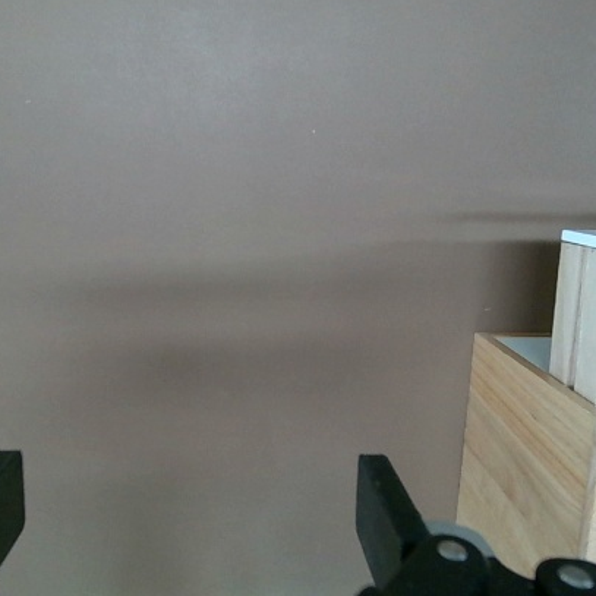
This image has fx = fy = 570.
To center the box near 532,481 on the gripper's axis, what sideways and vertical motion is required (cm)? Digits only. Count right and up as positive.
[+26.5, -15.7]

